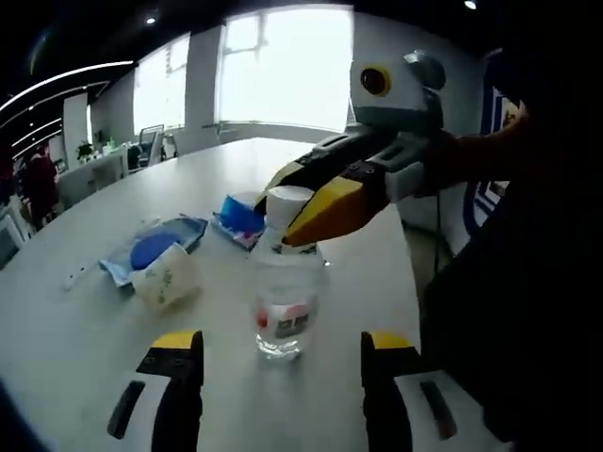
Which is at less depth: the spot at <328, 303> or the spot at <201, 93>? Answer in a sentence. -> When the spot at <328, 303> and the spot at <201, 93> are compared by distance to the camera, the closer is the spot at <328, 303>.
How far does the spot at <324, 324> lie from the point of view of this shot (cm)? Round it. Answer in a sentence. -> The camera is separated from the spot at <324, 324> by 24 centimeters.
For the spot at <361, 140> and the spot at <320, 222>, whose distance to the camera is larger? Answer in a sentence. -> Checking the spot at <361, 140> against the spot at <320, 222>, the farther from the camera turns out to be the spot at <361, 140>.
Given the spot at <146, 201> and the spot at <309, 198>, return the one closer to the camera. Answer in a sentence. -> Of the spot at <146, 201> and the spot at <309, 198>, nearest the camera position is the spot at <309, 198>.
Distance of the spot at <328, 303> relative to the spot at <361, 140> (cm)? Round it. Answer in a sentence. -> The estimated distance from the spot at <328, 303> to the spot at <361, 140> is 21 centimeters.
